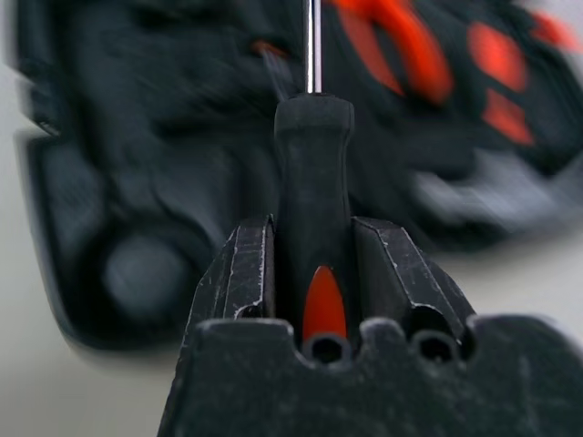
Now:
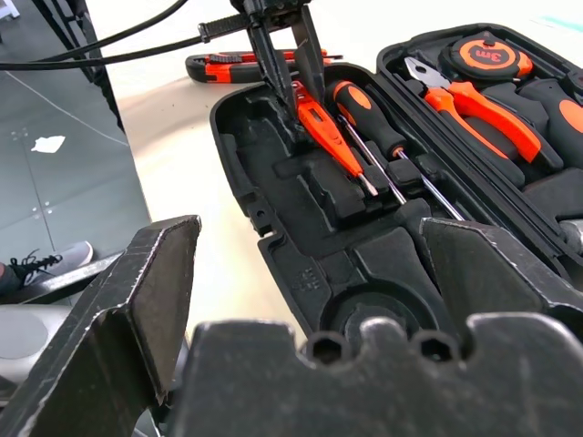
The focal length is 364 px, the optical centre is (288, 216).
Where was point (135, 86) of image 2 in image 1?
out of view
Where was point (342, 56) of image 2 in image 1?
out of view
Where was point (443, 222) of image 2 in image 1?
on the gripper
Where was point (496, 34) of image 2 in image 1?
out of view
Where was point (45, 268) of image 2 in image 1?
out of view
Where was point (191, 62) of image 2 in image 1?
out of view
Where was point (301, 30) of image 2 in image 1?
out of view
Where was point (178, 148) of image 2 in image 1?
out of view
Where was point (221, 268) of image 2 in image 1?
out of view
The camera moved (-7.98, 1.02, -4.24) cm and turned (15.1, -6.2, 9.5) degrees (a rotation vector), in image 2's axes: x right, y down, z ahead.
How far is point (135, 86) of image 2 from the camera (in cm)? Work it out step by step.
In image 1: out of view, so can't triangulate
Depth by eye ≈ 34.5 cm
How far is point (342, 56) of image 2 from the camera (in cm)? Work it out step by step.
In image 1: out of view, so can't triangulate
Depth by eye ≈ 35.1 cm
